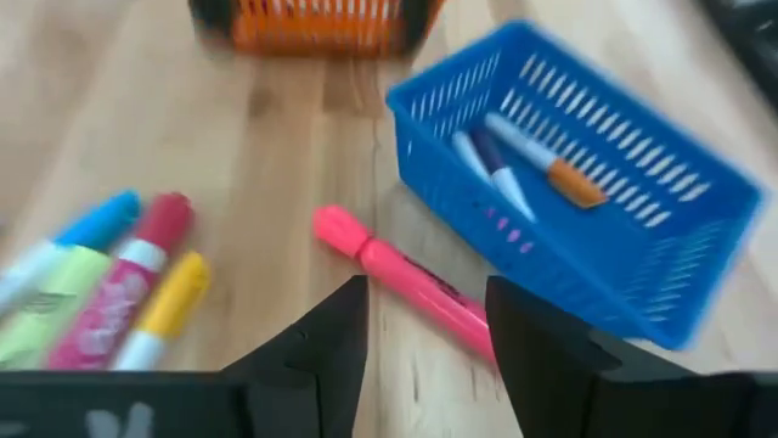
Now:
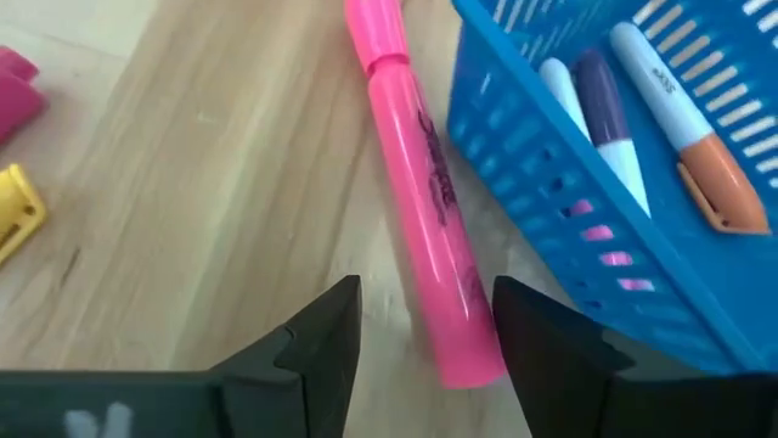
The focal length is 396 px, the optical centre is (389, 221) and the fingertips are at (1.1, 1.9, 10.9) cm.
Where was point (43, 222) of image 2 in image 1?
[211, 283]
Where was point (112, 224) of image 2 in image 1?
[244, 280]
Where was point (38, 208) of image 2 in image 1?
[207, 275]
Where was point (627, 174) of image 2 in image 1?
[509, 187]
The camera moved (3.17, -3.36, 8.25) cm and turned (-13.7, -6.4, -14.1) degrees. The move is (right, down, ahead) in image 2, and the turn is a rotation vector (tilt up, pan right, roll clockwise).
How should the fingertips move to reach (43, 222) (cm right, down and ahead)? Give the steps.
Same point in image 1: (211, 283)
Lens distortion: small
With the camera's turn undone = (211, 283) rotated by (13.7, 6.4, 14.1) degrees = (263, 150)
Parallax in x = 263 - 43 = 220 px
Pixels from centre = 263 - 389 = -126 px
Depth = (focal length * move right - pixels from centre * move ahead) / parallax = (396 * 3.17 - (-126) * 8.25) / 220 = (1255.32 - (-1039.5)) / 220 = 2294.82 / 220 = 10.4 cm
Right of the camera = (x - centre x) * depth / focal length = (43 - 389) * 10.4 / 396 = -9.1 cm
Down from the camera = (y - centre y) * depth / focal length = (222 - 221) * 10.4 / 396 = 0.0 cm
Offset = (right, down, depth) - fingertips = (-9.1, 0.0, 10.4) - (1.1, 1.9, 10.9) = (-10.2, -1.9, -0.5) cm
Would the fingertips close on that exact spot? no
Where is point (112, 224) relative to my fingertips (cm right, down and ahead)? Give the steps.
Same point in image 1: (244, 280)
Lens distortion: small
With the camera's turn undone = (244, 280) rotated by (13.7, 6.4, 14.1) degrees = (294, 155)
Parallax in x = 294 - 112 = 182 px
Pixels from centre = 294 - 389 = -95 px
Depth = (focal length * move right - pixels from centre * move ahead) / parallax = (396 * 3.17 - (-95) * 8.25) / 182 = (1255.32 - (-783.75)) / 182 = 2039.07 / 182 = 11.2 cm
Right of the camera = (x - centre x) * depth / focal length = (112 - 389) * 11.2 / 396 = -7.8 cm
Down from the camera = (y - centre y) * depth / focal length = (224 - 221) * 11.2 / 396 = 0.1 cm
Offset = (right, down, depth) - fingertips = (-7.8, 0.1, 11.2) - (1.1, 1.9, 10.9) = (-8.9, -1.8, 0.3) cm
Would the fingertips close on that exact spot? no
